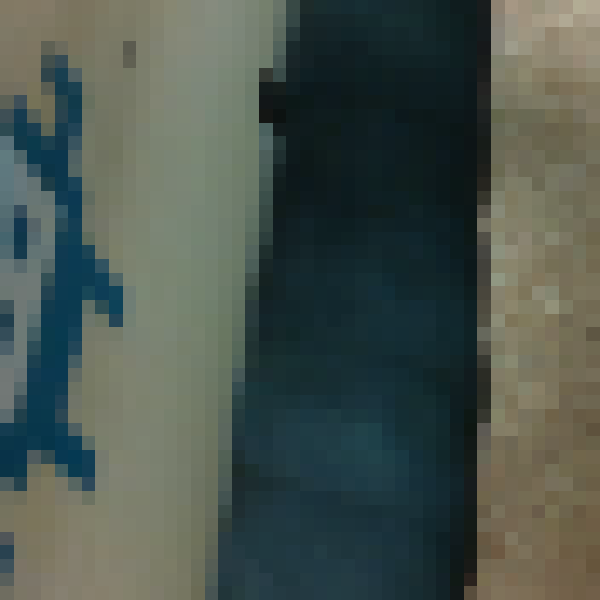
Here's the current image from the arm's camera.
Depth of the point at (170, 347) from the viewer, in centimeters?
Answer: Close to 29.6 cm.
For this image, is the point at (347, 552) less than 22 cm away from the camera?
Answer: Yep
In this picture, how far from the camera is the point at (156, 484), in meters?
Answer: 0.287 m or so.
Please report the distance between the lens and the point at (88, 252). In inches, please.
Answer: Looks like 10.2 in.
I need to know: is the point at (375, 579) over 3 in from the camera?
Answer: Yep
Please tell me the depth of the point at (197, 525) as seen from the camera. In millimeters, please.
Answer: 307 mm.
